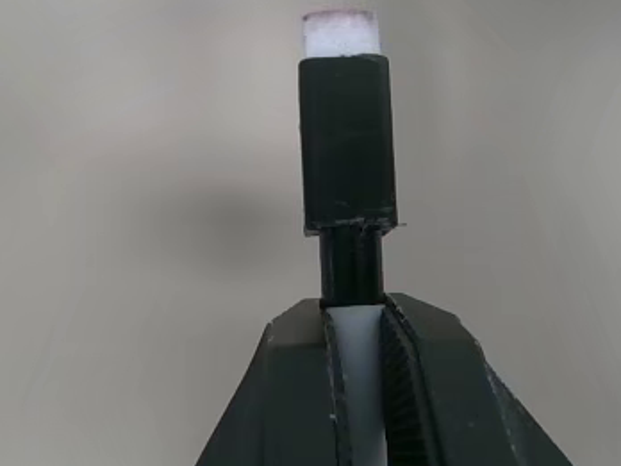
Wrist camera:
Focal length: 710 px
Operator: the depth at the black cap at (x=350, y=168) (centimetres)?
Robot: 9.3 cm
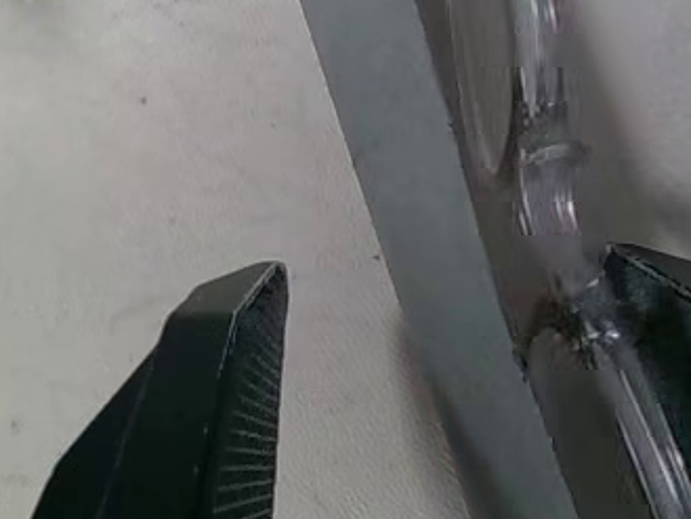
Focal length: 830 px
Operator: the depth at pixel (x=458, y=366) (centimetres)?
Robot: 9.4 cm
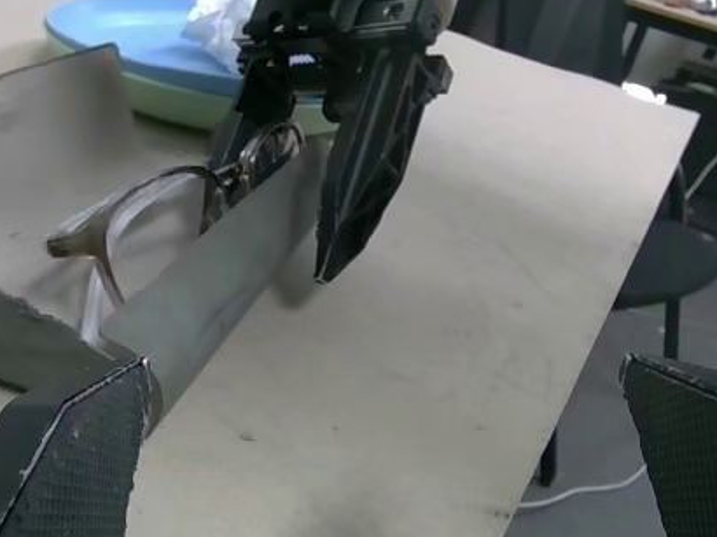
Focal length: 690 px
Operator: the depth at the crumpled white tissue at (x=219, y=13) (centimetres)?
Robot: 37.4 cm
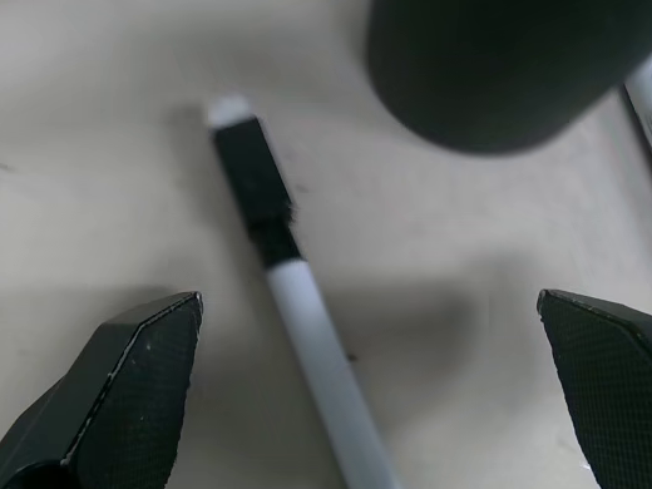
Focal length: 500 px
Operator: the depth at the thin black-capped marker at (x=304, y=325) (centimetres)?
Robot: 10.4 cm
